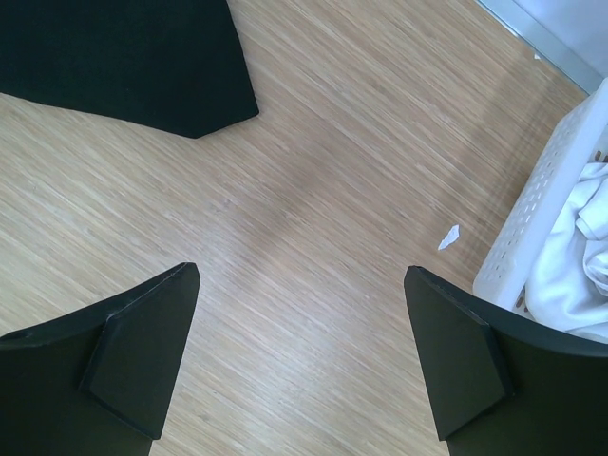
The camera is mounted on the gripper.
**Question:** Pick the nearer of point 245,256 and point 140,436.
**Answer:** Point 140,436

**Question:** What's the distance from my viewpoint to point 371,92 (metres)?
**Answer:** 0.335 m

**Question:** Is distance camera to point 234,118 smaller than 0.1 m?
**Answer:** No

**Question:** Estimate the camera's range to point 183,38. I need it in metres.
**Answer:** 0.312 m

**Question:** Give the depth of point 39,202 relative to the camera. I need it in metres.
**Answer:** 0.313 m

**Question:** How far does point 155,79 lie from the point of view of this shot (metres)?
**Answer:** 0.311 m

